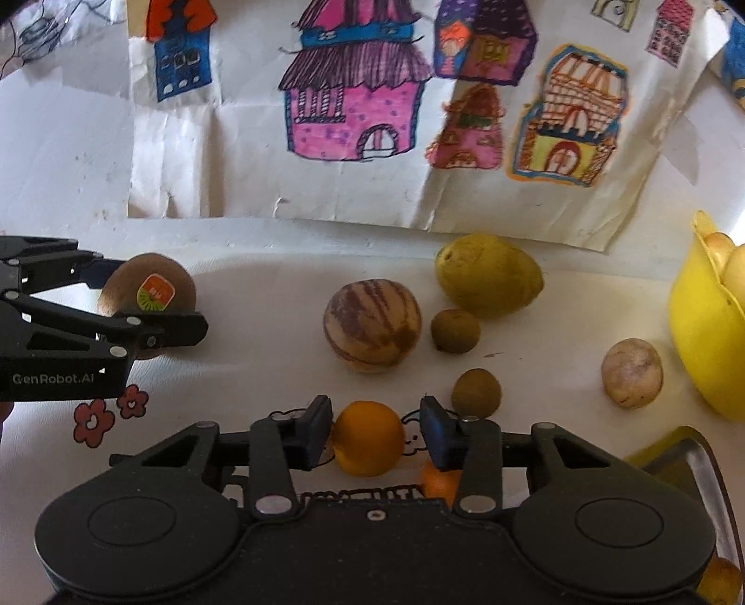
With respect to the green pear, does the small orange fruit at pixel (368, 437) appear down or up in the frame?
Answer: down
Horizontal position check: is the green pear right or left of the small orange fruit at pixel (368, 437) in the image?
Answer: right
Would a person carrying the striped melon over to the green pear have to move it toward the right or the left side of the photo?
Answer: right
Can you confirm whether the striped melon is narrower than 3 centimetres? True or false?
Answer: false
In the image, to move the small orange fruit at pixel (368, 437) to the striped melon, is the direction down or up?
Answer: up
